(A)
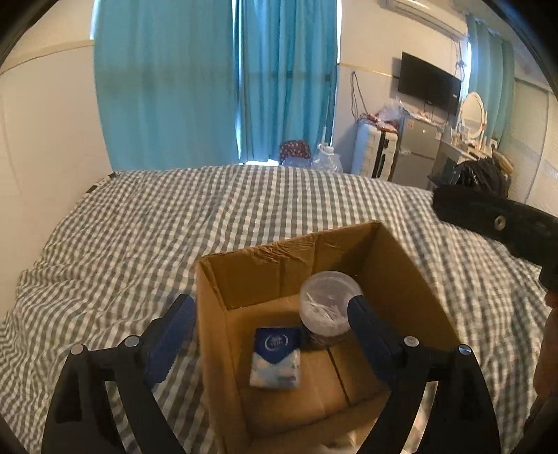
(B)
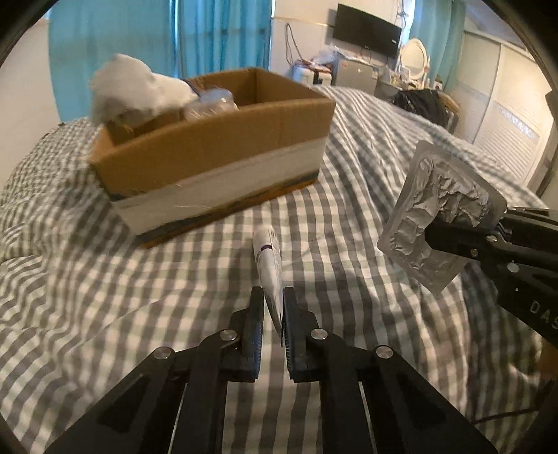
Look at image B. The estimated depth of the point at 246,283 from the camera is 16.9 centimetres.
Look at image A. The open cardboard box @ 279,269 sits 24.1 centimetres from the camera.
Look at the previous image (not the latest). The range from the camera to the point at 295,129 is 197.8 centimetres.
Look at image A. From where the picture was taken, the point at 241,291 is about 24.9 centimetres away.
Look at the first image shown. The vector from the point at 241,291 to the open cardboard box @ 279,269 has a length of 5.4 centimetres.
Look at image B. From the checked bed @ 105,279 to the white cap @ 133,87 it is 18.0 centimetres.
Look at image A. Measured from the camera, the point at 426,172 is 149.3 centimetres away.
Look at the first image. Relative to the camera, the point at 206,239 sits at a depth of 34.6 centimetres.
